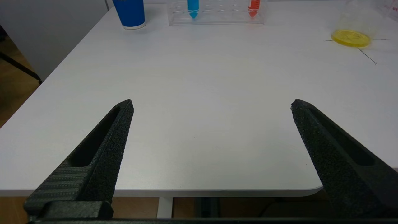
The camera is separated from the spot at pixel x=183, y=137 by 11 in.
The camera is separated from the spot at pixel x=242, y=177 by 10 in.
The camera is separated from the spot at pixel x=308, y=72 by 15 in.
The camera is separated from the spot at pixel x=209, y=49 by 17 in.
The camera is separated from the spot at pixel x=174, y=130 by 12 in.
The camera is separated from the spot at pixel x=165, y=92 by 14 in.
